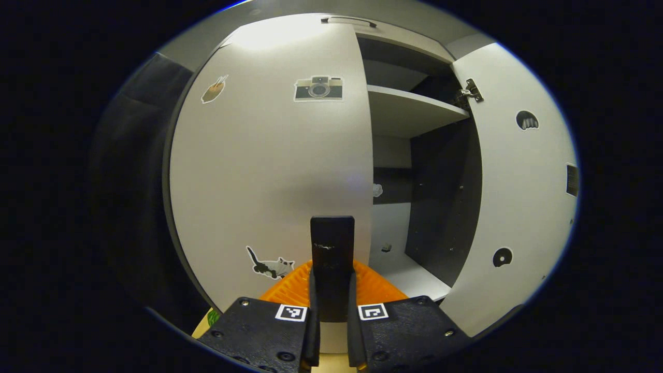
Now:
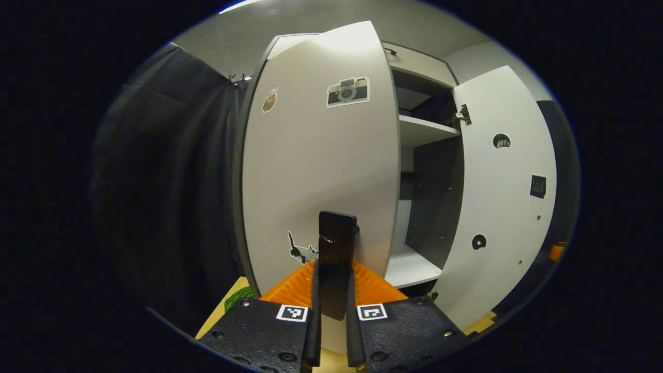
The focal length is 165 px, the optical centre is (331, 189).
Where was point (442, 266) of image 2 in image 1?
[452, 284]
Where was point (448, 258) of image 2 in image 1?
[460, 275]
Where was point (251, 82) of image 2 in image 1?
[198, 69]
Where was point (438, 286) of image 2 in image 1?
[446, 304]
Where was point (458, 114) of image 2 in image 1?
[464, 90]
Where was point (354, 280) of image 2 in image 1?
on the gripper
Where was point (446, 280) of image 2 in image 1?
[457, 300]
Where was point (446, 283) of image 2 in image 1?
[457, 303]
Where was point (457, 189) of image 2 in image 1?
[472, 188]
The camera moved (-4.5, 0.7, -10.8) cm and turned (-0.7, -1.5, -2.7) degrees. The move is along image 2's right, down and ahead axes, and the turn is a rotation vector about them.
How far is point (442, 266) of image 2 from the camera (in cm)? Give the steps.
Same point in image 1: (452, 284)
Lens distortion: too large to triangulate
Depth ≈ 35.0 cm
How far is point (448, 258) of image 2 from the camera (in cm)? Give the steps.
Same point in image 1: (460, 275)
Lens distortion: too large to triangulate
Depth ≈ 33.0 cm
